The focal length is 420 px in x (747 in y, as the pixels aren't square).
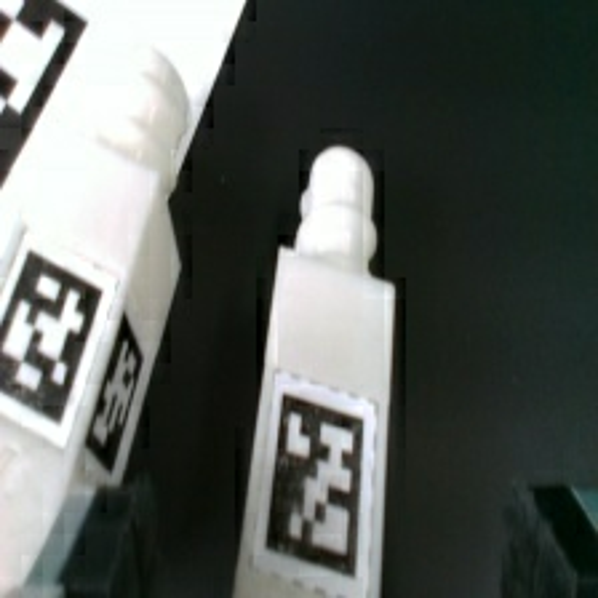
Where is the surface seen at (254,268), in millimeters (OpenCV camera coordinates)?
(-16, -5, 141)

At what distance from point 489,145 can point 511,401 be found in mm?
57

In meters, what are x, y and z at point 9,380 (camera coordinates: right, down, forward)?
(-0.067, 0.011, 0.096)

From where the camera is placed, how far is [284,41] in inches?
6.51

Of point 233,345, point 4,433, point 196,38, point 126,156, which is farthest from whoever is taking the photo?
point 196,38

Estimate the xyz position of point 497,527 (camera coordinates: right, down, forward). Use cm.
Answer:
(5.9, 4.0, 12.8)

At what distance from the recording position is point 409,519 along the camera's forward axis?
0.126 metres

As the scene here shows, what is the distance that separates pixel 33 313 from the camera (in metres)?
0.100

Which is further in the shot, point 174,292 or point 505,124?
point 505,124

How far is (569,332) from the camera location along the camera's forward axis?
0.479 feet

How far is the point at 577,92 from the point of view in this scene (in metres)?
0.172

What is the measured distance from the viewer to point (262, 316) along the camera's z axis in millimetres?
137

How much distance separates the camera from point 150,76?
0.406 feet

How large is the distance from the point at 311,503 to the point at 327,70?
0.102 meters

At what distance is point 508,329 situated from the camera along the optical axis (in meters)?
0.144

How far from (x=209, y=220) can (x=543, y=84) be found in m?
0.136

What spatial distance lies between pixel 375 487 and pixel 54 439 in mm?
72

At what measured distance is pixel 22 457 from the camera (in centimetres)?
9.2

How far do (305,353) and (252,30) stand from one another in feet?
0.304

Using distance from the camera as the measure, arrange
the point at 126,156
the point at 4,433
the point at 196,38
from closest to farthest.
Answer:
the point at 4,433 < the point at 126,156 < the point at 196,38

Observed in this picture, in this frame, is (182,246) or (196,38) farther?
(196,38)

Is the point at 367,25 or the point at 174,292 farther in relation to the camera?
the point at 367,25

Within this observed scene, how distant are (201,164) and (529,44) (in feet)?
0.449
